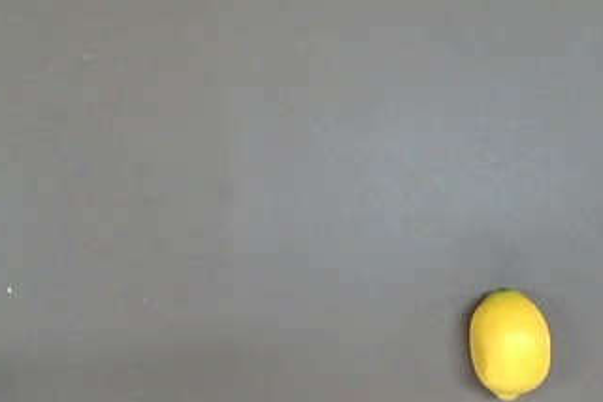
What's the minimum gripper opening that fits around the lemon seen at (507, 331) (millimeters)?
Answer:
Around 62 millimeters across.
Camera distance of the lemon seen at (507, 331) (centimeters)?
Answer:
The depth is 58.1 centimeters.
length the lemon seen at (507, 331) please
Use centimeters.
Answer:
It's about 8.9 centimeters long.
